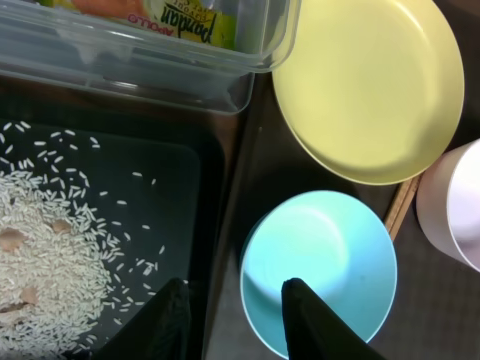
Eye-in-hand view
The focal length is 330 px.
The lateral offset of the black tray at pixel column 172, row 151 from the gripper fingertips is 5cm to the left.
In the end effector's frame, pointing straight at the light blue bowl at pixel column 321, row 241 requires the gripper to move down.
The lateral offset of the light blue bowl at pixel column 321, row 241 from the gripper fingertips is 7cm to the right.
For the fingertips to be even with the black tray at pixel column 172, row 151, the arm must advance 16cm.
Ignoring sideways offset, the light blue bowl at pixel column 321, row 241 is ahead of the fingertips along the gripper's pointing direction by 15cm.
